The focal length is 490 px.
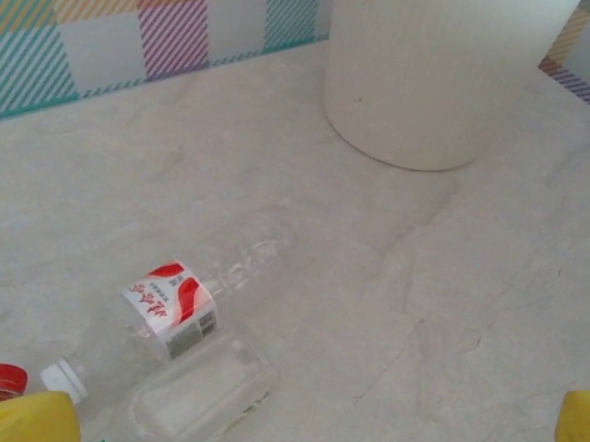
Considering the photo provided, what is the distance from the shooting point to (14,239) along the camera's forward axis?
44.7 centimetres

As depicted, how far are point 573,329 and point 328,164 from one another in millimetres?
302

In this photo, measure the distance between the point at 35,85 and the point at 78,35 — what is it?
75 mm

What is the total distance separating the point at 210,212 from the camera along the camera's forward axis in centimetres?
49.3

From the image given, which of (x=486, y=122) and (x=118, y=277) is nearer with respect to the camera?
(x=118, y=277)

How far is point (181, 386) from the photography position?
32.2 cm

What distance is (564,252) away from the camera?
20.33 inches

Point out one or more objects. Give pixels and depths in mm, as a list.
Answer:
- red-and-white label (171, 304): 354 mm

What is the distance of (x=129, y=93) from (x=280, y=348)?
37.2 centimetres

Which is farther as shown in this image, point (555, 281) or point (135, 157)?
point (135, 157)

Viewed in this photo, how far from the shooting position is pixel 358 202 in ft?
1.727

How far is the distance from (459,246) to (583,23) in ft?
1.654

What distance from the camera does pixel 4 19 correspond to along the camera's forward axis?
0.503 meters

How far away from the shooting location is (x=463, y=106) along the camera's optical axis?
0.492 meters

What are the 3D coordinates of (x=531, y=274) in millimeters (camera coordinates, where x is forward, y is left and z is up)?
(491, -243, -54)

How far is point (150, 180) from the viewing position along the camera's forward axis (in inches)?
20.14

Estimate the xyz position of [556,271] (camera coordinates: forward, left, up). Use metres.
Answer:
(0.498, -0.273, -0.053)

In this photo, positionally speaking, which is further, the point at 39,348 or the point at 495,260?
the point at 495,260
